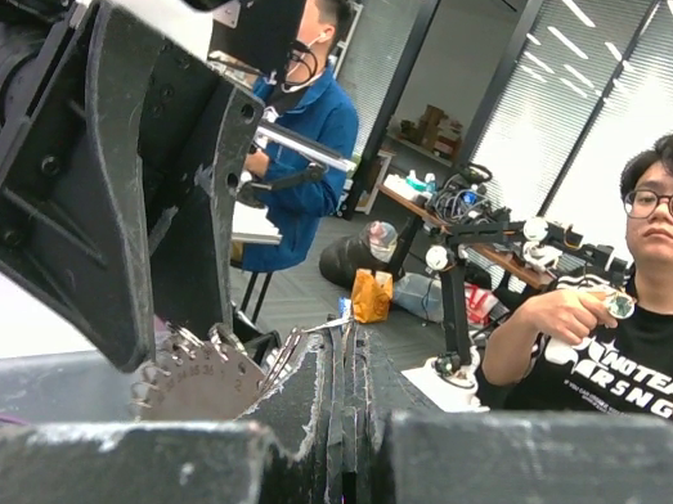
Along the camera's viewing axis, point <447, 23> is 4461 millimeters out.
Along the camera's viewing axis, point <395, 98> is 4637 millimeters out.
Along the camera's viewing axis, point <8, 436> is 34 millimeters out.
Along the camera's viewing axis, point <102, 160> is 171 millimeters out.
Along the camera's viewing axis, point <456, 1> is 4420 millimeters out.
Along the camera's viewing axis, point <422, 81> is 4589 millimeters out.
